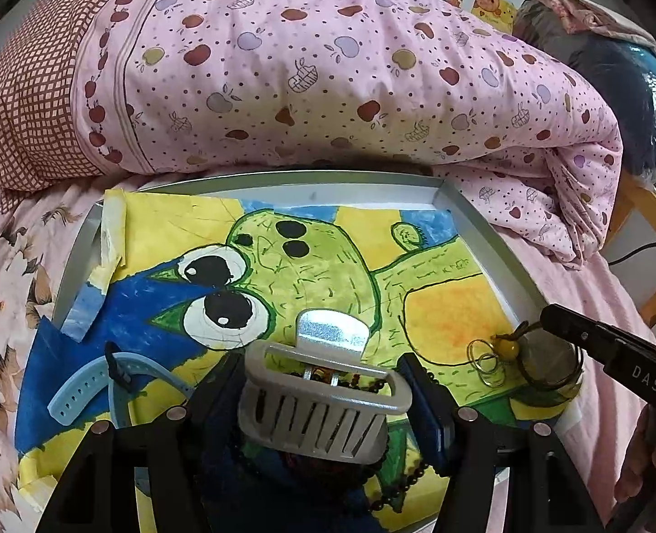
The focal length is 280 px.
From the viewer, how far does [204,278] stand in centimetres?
17.9

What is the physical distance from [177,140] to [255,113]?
0.237 feet

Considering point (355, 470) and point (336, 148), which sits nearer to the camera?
point (355, 470)

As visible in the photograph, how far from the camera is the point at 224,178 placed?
0.207 m

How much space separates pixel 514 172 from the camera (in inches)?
12.06

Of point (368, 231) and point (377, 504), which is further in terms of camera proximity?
point (368, 231)

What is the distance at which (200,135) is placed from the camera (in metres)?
0.197

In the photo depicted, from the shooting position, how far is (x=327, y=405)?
8.6 centimetres

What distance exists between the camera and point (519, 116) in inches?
7.20

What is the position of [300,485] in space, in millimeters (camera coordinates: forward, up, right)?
(104, -105, -12)

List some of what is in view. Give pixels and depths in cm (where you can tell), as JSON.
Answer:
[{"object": "dark translucent bangle", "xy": [549, 370]}, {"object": "yellow bead", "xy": [509, 346], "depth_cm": 17.5}, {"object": "rolled pink apple-print quilt", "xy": [318, 71], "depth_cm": 16.2}, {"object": "light blue watch strap", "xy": [86, 384]}, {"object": "frog painting", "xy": [318, 262], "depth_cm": 20.8}, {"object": "dark bead necklace", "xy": [402, 482]}]

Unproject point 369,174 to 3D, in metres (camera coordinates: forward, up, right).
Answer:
(0.254, 0.088, 0.040)

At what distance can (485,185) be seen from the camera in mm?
305

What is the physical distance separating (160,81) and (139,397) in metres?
0.216

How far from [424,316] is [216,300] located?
0.146m

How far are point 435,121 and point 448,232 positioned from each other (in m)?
0.122

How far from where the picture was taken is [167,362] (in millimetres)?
133

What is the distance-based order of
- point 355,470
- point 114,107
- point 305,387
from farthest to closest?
point 114,107 → point 355,470 → point 305,387
